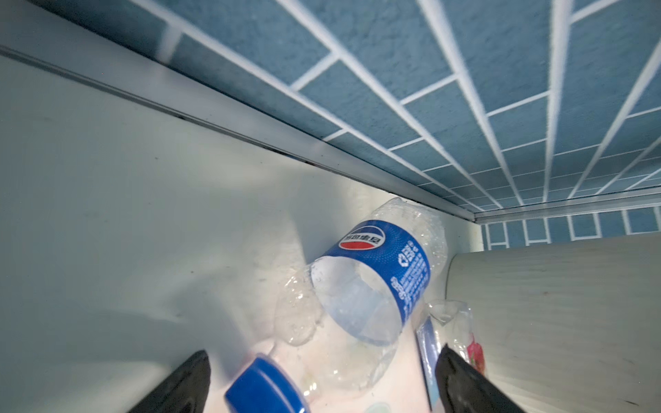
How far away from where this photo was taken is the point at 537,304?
0.870 ft

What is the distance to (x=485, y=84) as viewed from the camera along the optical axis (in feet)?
0.470

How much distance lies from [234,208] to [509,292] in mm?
338

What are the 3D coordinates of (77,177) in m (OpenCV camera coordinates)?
(-0.084, -0.016, 0.080)

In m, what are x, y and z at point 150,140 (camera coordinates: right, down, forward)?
(-0.073, -0.034, 0.098)

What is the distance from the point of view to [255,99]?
14.8 cm

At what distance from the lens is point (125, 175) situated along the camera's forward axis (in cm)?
9.0

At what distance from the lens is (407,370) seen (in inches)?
8.94

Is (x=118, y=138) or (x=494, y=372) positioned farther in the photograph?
(x=494, y=372)

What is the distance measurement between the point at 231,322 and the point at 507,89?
0.209 metres

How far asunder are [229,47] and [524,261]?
1.271 ft

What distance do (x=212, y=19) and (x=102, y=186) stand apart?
77 millimetres

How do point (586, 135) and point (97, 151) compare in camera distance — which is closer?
point (97, 151)

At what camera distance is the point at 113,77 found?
10.0 centimetres

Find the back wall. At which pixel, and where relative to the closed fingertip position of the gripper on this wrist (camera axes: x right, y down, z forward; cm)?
[464,89], offset (9.2, -13.2, 5.3)

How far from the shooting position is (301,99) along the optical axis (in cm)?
15.0

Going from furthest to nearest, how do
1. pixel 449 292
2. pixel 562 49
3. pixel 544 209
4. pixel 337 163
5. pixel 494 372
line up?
pixel 544 209 > pixel 449 292 > pixel 494 372 > pixel 337 163 > pixel 562 49

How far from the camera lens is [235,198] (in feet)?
0.398
